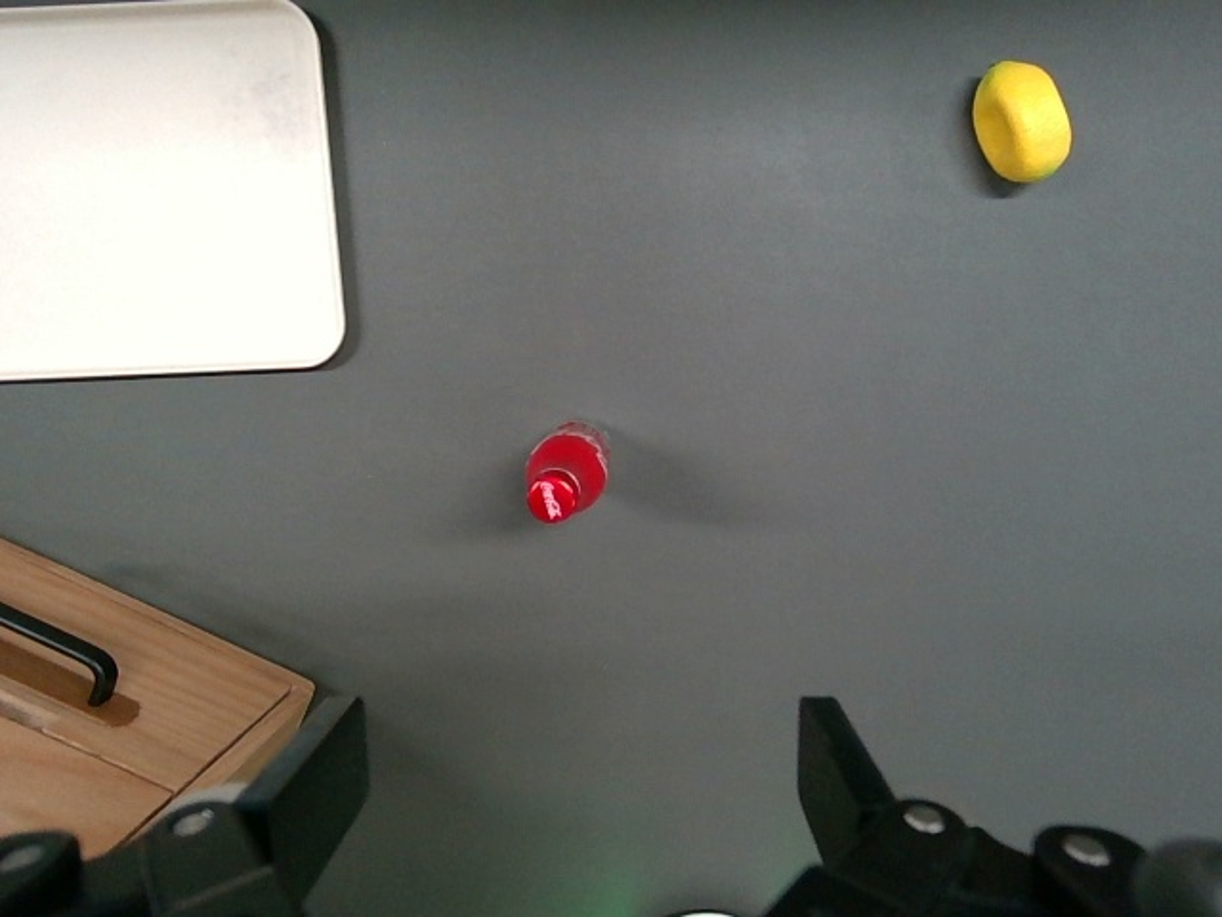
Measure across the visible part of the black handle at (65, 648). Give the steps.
Physical size ≈ 8.5 cm
Endpoints: (23, 611), (113, 691)
Apparent size = √((113 − 23)² + (691 − 611)²) = 120 px
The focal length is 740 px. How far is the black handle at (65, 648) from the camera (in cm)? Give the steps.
Depth = focal length × physical size ÷ apparent size = 740 × 8.5 ÷ 120 = 52.4 cm
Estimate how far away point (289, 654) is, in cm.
62.5
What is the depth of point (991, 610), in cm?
60.6
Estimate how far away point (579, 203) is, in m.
0.562
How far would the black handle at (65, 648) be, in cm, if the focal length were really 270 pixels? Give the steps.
Depth = focal length × physical size ÷ apparent size = 270 × 8.5 ÷ 120 = 19.1 cm
